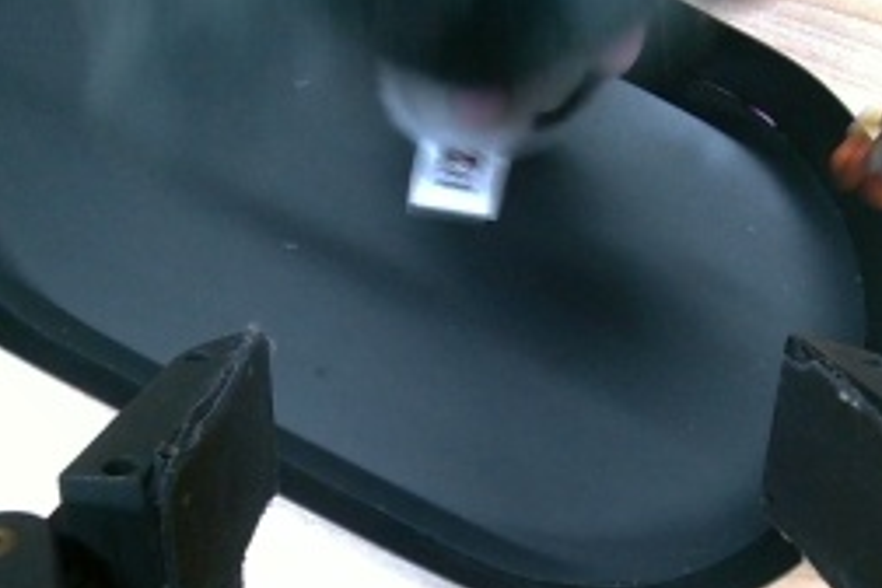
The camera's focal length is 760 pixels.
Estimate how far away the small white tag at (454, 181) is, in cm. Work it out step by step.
Actual span ≈ 2.5 cm
Opposite edges: (415, 175), (501, 190)
Span in the image = √((501 - 415)² + (190 - 175)²) = 87 px
Depth = focal length × actual span / span in the image = 760 × 2.5 / 87 = 21.8 cm
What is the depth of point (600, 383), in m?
0.21
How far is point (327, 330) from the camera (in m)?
0.22
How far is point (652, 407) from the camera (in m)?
0.21
